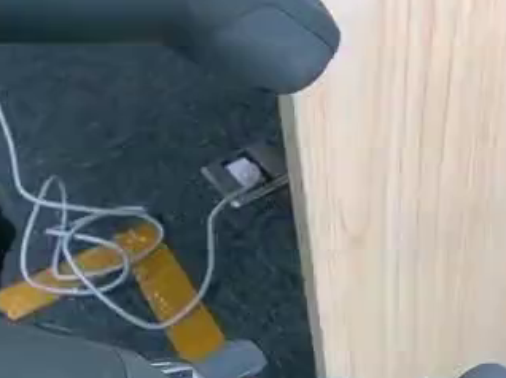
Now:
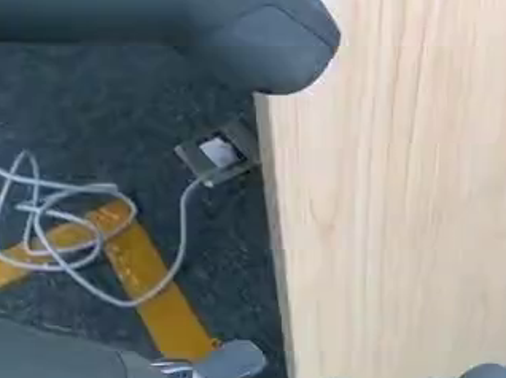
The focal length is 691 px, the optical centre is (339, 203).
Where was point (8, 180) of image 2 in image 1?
[37, 205]
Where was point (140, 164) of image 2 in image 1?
[167, 187]
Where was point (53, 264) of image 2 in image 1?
[82, 288]
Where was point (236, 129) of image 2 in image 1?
[262, 149]
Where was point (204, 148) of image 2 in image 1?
[230, 168]
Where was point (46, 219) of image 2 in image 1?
[75, 243]
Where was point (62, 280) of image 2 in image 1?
[91, 304]
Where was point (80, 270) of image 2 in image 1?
[109, 294]
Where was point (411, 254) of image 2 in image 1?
[445, 267]
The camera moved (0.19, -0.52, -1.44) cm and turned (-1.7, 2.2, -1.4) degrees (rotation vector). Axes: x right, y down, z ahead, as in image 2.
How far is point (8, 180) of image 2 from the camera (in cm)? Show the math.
In image 1: (37, 205)
Lens distortion: small
With the camera's turn undone = (37, 205) rotated by (1.7, -2.2, 1.4) degrees = (5, 177)
Parallax in x = 5 - 8 = -3 px, too small to triangulate
Depth by eye: about 108.0 cm
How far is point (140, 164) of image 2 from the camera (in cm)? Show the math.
In image 1: (167, 187)
Lens distortion: small
With the camera's turn undone = (167, 187) rotated by (1.7, -2.2, 1.4) degrees = (139, 162)
Parallax in y = 162 - 164 = -2 px, too small to triangulate
Depth by eye: about 113.0 cm
